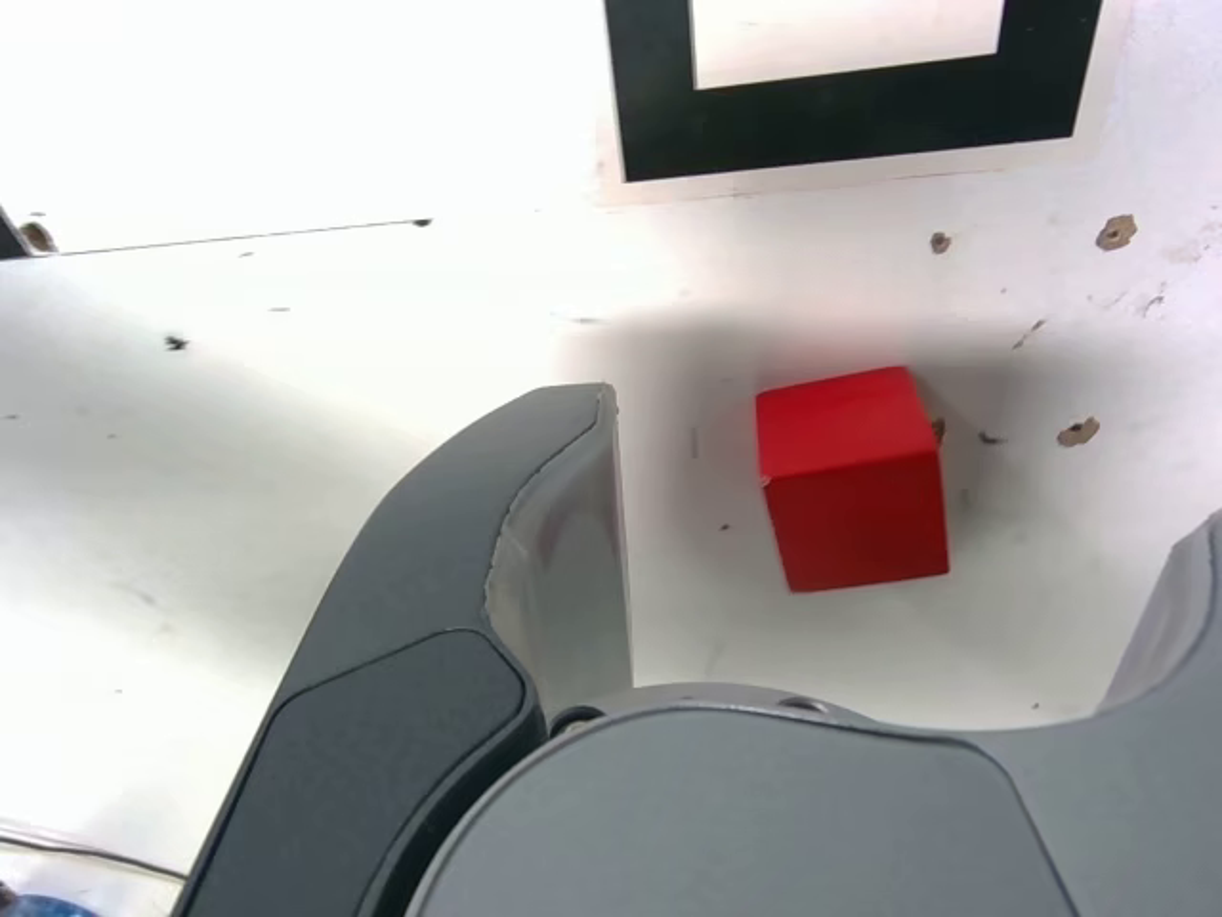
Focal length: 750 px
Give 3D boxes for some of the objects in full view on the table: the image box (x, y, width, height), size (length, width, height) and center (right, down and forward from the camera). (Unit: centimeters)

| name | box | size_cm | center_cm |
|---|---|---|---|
| red cube | [756, 367, 193, 225] | [3.9, 3.9, 4.0] | [6.1, 0.4, 19.4] |

